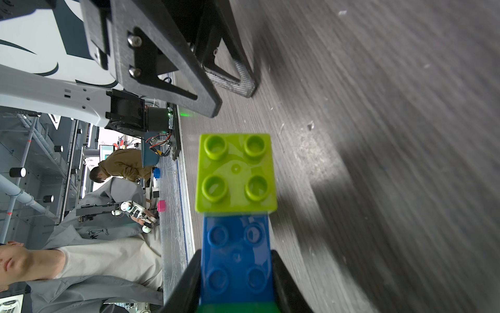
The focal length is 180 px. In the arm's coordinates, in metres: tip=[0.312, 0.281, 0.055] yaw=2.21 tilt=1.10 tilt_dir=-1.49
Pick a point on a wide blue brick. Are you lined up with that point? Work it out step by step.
Wide blue brick: at (237, 248)
Going straight down, the gripper lands at: (298, 240)
Offset right in the picture ≈ 0.017 m (as if seen from straight overhead; perspective puts the point's pixel left of the landing spot)
Offset up in the picture ≈ 0.015 m (as if seen from straight overhead; perspective puts the point's pixel below the landing spot)
Picture right, in the arm's axes = (cos(yaw), sin(yaw)) = (cos(2.21), sin(2.21)) = (-0.597, 0.803)
Picture up, in the arm's axes = (-sin(yaw), cos(yaw)) = (-0.803, -0.597)
Move = offset right * picture right + offset up * picture up = 0.017 * (-0.597, 0.803) + 0.015 * (-0.803, -0.597) = (-0.022, 0.005) m
New position = tip + move = (0.312, 0.281) + (-0.022, 0.005) = (0.290, 0.286) m
Distance to move = sqrt((-0.022)^2 + 0.005^2) = 0.023 m
Lined up (within 0.02 m)? 0.023 >= 0.02, so no
